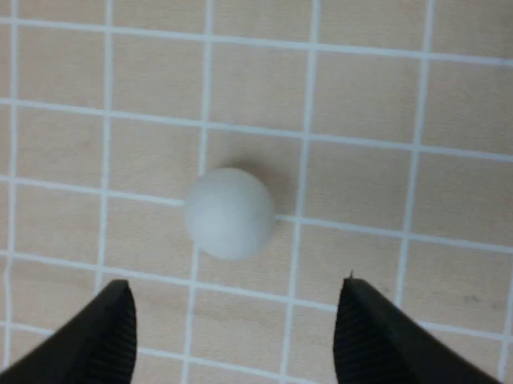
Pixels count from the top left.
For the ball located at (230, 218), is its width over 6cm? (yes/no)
No.
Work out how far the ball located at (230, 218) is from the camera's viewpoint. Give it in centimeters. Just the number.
23.6
